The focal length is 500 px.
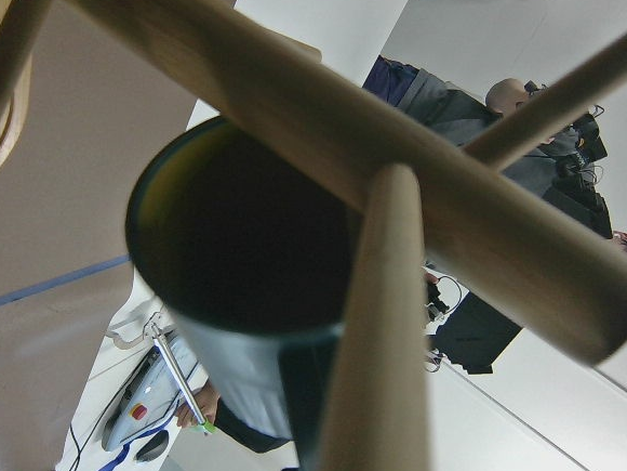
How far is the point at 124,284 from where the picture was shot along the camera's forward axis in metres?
0.532

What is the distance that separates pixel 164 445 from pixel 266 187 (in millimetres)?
1423

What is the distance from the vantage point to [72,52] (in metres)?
0.309

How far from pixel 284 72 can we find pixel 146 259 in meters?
0.067

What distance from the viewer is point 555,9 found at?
74.03 inches

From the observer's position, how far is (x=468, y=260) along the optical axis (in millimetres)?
103

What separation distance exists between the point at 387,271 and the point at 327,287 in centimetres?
10.0

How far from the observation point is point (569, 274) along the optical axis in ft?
0.312

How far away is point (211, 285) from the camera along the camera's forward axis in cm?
15.6

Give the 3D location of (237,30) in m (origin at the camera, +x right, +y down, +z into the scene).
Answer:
(-0.018, -0.048, 0.117)

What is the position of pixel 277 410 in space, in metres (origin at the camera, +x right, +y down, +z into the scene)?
(-0.010, 0.047, 0.136)

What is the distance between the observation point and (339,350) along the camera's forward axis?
0.063m

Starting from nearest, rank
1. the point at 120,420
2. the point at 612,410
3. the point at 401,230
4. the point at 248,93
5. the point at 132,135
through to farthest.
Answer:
1. the point at 401,230
2. the point at 248,93
3. the point at 132,135
4. the point at 120,420
5. the point at 612,410

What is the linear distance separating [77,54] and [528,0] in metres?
2.030

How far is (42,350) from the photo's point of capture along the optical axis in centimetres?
48.0

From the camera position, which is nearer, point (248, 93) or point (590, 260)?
point (590, 260)

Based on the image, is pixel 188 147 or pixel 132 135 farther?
pixel 132 135

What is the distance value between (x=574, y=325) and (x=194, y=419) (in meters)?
1.393

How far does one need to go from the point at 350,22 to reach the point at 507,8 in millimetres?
1419

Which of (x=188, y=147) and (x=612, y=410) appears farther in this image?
(x=612, y=410)

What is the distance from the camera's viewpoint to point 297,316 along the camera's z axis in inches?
6.44

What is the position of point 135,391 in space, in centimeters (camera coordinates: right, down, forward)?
(-34.6, 30.3, 98.5)

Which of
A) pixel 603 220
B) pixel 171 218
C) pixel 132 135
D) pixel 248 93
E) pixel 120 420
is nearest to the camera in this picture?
pixel 248 93
